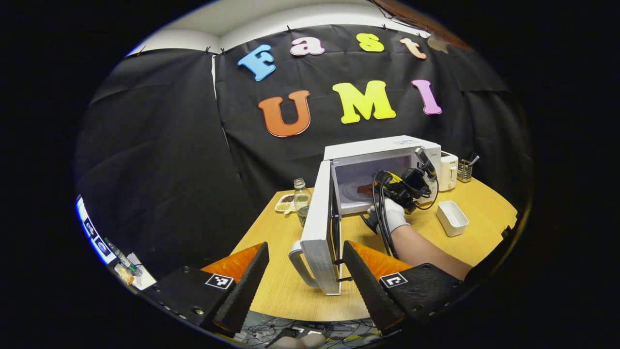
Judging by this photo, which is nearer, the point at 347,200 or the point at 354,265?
the point at 354,265

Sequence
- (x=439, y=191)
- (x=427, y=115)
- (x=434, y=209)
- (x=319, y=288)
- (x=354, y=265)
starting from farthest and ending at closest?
(x=427, y=115) → (x=439, y=191) → (x=434, y=209) → (x=319, y=288) → (x=354, y=265)

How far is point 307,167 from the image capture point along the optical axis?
871 mm

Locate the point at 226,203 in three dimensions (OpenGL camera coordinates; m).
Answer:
(-0.468, -0.177, -0.792)

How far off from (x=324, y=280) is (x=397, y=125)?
3.016 feet

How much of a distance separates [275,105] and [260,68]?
0.337 meters

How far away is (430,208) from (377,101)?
2.306 ft

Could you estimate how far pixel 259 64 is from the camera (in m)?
0.685

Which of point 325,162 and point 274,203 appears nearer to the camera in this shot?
point 325,162

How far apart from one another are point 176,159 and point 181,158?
2.9 centimetres

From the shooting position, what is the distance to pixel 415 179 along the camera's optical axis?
0.947ft

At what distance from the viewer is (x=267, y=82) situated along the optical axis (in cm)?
73.4

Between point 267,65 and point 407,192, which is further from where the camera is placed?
point 267,65

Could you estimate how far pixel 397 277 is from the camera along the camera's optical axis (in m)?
0.064

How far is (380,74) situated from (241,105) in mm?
873

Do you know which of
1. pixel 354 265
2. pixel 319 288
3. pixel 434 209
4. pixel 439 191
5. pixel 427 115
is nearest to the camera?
pixel 354 265

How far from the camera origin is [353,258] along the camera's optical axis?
0.112 m

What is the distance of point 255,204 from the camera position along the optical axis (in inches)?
37.88

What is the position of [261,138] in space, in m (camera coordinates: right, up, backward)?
(-0.267, 0.247, -0.828)

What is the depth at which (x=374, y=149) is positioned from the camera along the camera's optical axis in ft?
1.439

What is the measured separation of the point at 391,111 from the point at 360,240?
0.804 meters

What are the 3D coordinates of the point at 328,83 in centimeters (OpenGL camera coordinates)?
(11.4, 60.5, -72.7)

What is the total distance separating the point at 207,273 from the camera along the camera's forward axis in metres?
0.065
